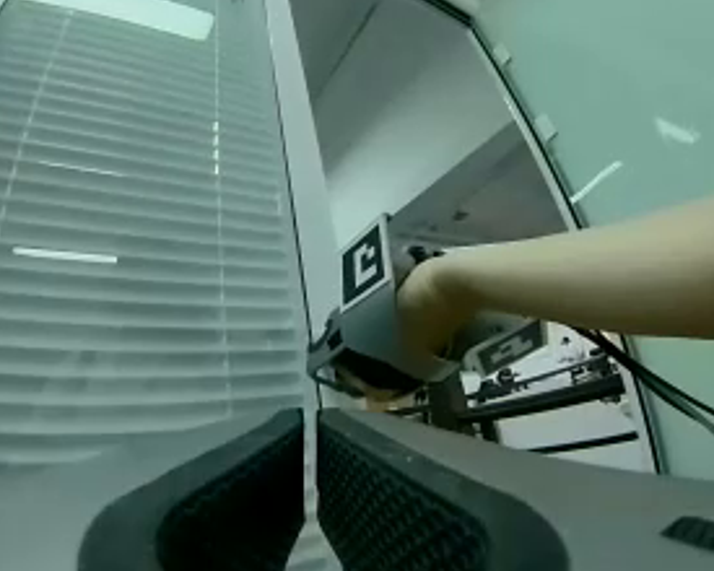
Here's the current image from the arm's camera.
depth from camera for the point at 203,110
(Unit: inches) Maybe 16.9 inches.
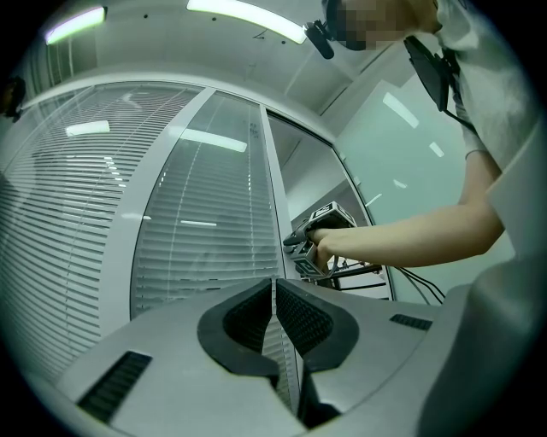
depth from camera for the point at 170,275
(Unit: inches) Maybe 9.3 inches.
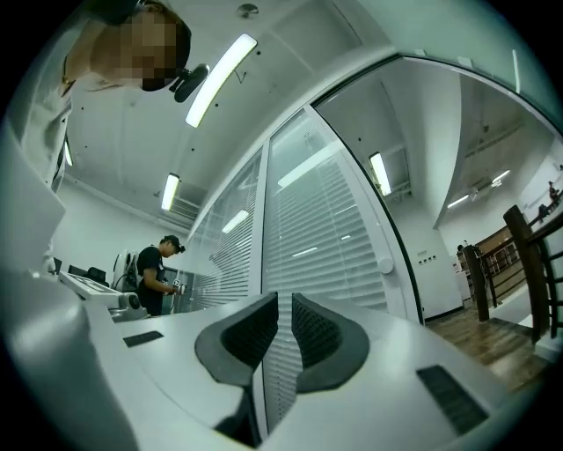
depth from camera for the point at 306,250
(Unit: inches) Maybe 15.8 inches.
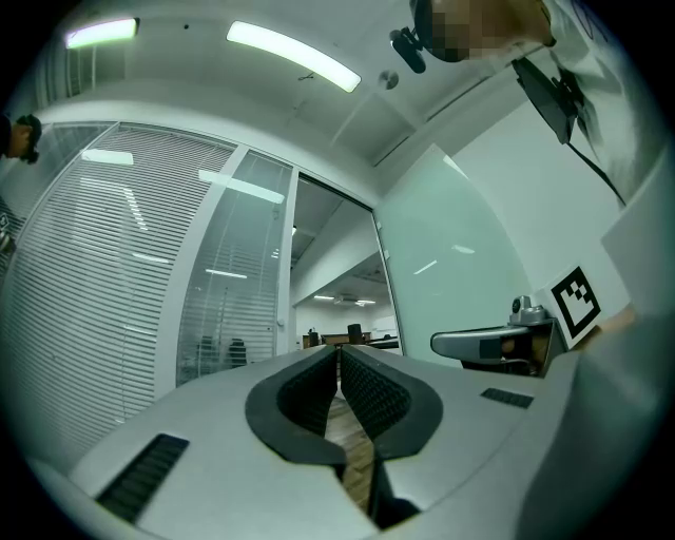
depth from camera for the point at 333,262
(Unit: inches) Maybe 119.6 inches.
